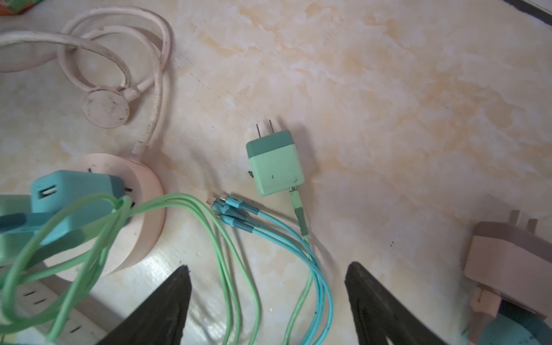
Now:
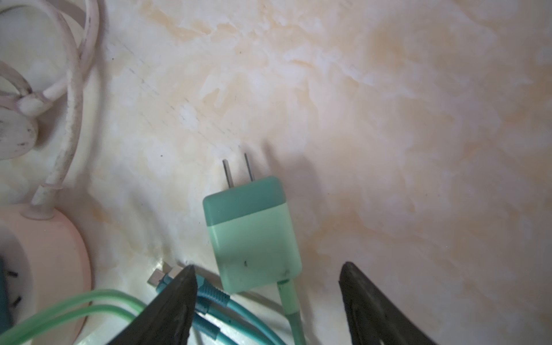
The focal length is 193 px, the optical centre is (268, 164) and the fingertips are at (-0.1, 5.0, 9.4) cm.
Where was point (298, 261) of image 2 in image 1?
[302, 176]
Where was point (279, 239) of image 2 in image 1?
[291, 162]
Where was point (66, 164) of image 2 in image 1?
[152, 130]
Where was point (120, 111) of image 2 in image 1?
[184, 100]
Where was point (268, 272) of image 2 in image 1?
[286, 180]
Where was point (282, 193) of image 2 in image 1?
[292, 139]
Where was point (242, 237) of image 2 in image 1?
[270, 162]
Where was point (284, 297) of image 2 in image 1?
[294, 198]
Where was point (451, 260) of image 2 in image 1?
[393, 183]
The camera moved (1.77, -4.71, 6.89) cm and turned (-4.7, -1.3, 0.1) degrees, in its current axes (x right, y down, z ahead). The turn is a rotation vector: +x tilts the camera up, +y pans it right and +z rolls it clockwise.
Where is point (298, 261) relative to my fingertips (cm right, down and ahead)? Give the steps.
In image 1: (302, 176)
Lens distortion: small
Without the rotation = (302, 176) rotated by (4.7, 1.3, -0.1) degrees = (306, 160)
Parallax in y = 160 − 261 = -101 px
Pixels from centre = 160 − 164 = -4 px
Depth = (focal length × move down − pixels from centre × move ahead) / parallax = (193 × (-4.71) − (-4) × 6.89) / (-101) = (-909.03 − (-27.56)) / (-101) = -881.47 / (-101) = 8.7 cm
Right of the camera ≈ 1.4 cm
Down from the camera ≈ 4.1 cm
From the fingertips = (right, down, depth) − fingertips = (1.4, 4.1, 8.7) − (-0.1, 5.0, 9.4) = (1.5, -0.9, -0.7) cm
Is that point where the fingertips would close? maybe
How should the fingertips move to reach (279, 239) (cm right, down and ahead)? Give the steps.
In image 1: (291, 162)
Lens distortion: small
Without the rotation = (291, 162) rotated by (4.7, 1.3, -0.1) degrees = (296, 146)
Parallax in y = 146 − 239 = -93 px
Pixels from centre = 146 − 164 = -18 px
Depth = (focal length × move down − pixels from centre × move ahead) / parallax = (193 × (-4.71) − (-18) × 6.89) / (-93) = (-909.03 − (-124.02)) / (-93) = -785.01 / (-93) = 8.4 cm
Right of the camera ≈ 0.5 cm
Down from the camera ≈ 3.1 cm
From the fingertips = (right, down, depth) − fingertips = (0.5, 3.1, 8.4) − (-0.1, 5.0, 9.4) = (0.6, -1.9, -1.0) cm
Is that point where the fingertips would close? no
